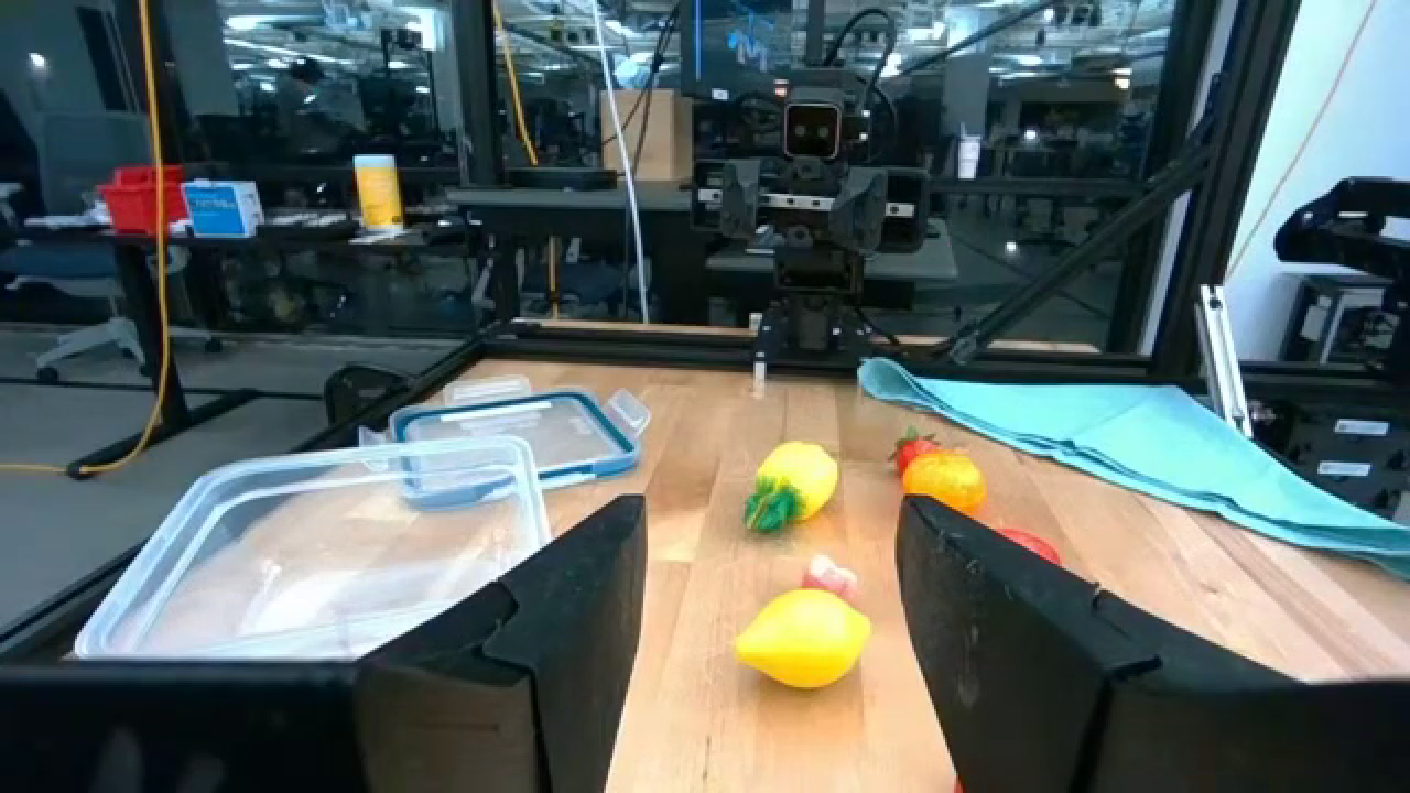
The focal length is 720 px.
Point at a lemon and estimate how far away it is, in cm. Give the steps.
Pixel: (800, 642)
Edge pixels: (760, 613), (854, 663)
Size in the image = √((854 − 760)² + (663 − 613)²) = 106 px
Physical size ≈ 4.6 cm
Distance = focal length × physical size ÷ size in the image = 720 × 4.6 ÷ 106 = 31.2 cm
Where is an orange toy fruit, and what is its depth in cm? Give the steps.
Pixel: (941, 476)
Edge pixels: (909, 465), (982, 490)
Size in the image = √((982 − 909)² + (490 − 465)²) = 77 px
Physical size ≈ 4.9 cm
Distance = focal length × physical size ÷ size in the image = 720 × 4.9 ÷ 77 = 45.8 cm
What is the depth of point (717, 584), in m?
0.405
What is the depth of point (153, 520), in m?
2.031
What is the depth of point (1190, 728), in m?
0.049
